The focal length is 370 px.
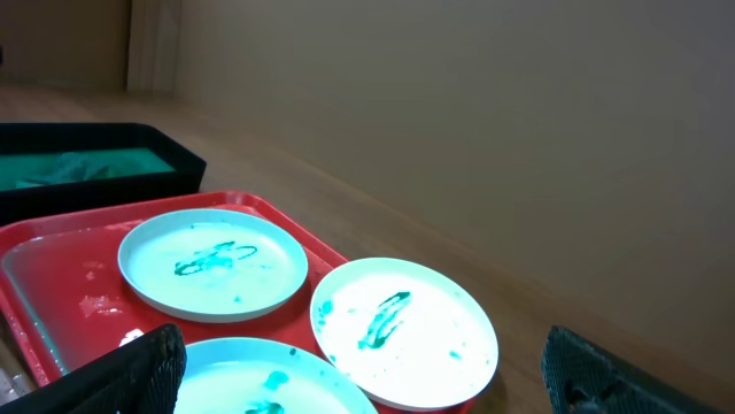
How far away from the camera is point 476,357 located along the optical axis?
1.160 feet

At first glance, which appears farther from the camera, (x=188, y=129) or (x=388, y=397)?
(x=188, y=129)

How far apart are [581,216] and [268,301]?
0.456 metres

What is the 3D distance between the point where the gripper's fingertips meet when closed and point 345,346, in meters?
0.266

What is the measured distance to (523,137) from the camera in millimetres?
564

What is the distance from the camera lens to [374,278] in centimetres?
42.6

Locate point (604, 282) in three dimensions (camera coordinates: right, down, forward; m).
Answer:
(0.354, 0.113, 0.544)

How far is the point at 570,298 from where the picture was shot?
1.878ft

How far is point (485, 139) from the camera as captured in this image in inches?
23.39

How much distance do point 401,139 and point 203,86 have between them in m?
0.553

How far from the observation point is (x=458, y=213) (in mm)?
640

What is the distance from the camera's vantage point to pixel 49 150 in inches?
20.05

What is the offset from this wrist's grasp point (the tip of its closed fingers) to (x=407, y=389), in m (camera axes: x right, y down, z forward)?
(0.037, 0.122, 0.222)

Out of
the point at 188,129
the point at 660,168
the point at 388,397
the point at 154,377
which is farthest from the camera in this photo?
the point at 188,129

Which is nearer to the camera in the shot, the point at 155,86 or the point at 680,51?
the point at 680,51

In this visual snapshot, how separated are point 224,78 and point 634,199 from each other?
2.764 ft

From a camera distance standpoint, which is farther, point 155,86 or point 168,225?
point 155,86

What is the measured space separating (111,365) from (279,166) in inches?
26.72

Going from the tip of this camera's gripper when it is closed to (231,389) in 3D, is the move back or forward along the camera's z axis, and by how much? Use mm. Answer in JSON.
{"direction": "forward", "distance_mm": 179}

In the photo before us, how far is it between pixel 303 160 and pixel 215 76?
0.327 metres

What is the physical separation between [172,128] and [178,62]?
0.306 metres

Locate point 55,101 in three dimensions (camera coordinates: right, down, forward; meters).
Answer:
(-0.579, -0.195, 0.693)

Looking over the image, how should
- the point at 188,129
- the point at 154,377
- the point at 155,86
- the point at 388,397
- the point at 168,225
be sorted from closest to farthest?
1. the point at 154,377
2. the point at 388,397
3. the point at 168,225
4. the point at 188,129
5. the point at 155,86

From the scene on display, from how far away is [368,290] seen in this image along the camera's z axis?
411mm

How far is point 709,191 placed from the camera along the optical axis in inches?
18.27

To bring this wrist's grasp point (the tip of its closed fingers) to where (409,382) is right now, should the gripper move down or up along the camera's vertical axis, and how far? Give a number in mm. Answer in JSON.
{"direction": "down", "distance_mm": 119}

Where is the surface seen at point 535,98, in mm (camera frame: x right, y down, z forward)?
(252, -157, 545)
